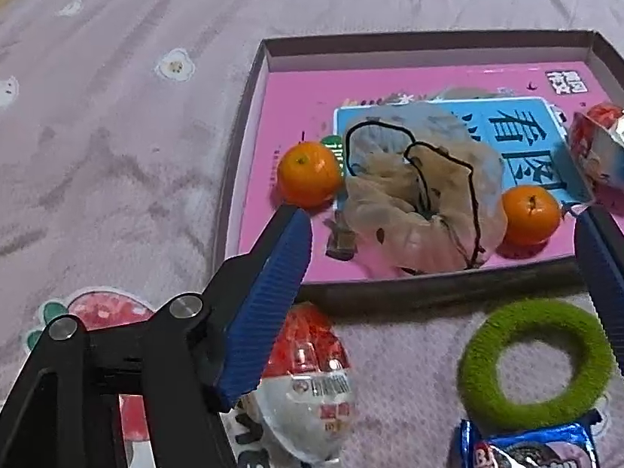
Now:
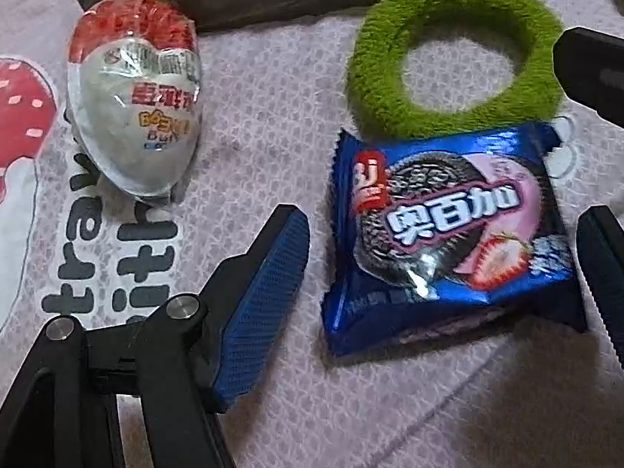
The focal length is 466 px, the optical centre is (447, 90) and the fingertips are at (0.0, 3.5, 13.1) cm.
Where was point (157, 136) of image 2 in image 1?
[336, 434]
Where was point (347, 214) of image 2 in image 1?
out of view
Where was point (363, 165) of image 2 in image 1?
[483, 451]
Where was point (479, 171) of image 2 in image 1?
[555, 452]
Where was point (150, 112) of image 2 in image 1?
[332, 422]
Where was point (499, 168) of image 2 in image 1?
[567, 450]
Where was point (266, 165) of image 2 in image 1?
[399, 433]
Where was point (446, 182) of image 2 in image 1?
[535, 460]
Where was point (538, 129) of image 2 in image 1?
[589, 420]
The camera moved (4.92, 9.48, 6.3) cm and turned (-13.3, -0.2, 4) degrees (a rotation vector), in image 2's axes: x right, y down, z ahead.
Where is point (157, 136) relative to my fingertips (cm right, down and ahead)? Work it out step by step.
Match in image 1: (336, 434)
Lens distortion: too large to triangulate
Depth by eye ≈ 11.9 cm
Right of the camera ≈ -8.6 cm
Down from the camera ≈ 1.4 cm
Offset = (right, down, depth) - fingertips = (-8.6, 1.4, 11.9) - (0.0, 3.5, 13.1) = (-8.6, -2.1, -1.2) cm
Between the fingers? no
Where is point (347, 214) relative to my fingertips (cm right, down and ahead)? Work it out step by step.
Match in image 1: out of view, so can't triangulate
Depth by eye ≈ 11.9 cm
Right of the camera ≈ -2.7 cm
Down from the camera ≈ 3.3 cm
Offset = (right, down, depth) - fingertips = (-2.7, 3.3, 11.9) - (0.0, 3.5, 13.1) = (-2.7, -0.2, -1.2) cm
Between the fingers? maybe
